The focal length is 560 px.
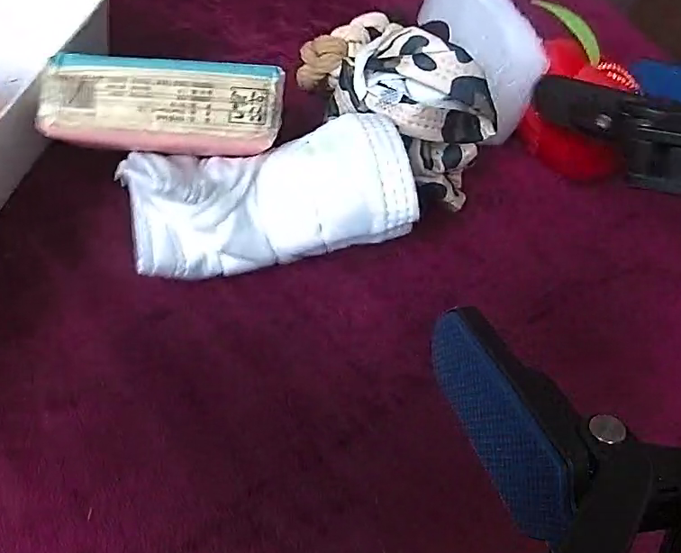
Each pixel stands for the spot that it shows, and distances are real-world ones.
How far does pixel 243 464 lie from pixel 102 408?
0.131ft

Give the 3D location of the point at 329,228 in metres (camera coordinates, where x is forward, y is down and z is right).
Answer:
(0.155, -0.013, -0.003)

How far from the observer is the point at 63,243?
0.522ft

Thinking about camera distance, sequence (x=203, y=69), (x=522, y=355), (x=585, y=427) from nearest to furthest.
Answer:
(x=585, y=427)
(x=203, y=69)
(x=522, y=355)

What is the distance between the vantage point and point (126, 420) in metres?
0.136

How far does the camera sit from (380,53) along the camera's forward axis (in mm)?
179

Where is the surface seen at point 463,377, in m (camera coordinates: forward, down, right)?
(0.107, 0.020, 0.025)

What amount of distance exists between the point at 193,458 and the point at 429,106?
125mm

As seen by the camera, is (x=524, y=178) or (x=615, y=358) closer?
(x=615, y=358)

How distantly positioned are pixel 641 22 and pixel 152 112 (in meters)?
0.547

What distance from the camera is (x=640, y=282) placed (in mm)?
211

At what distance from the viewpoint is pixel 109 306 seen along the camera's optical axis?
0.499 feet

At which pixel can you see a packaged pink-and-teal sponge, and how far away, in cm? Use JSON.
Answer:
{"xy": [162, 109], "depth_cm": 15.1}

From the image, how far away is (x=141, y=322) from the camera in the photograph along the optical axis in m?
0.153

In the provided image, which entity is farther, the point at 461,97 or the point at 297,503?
the point at 461,97

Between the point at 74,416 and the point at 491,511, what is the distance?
0.386ft

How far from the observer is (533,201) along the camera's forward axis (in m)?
0.223

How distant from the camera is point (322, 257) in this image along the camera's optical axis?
0.182 metres
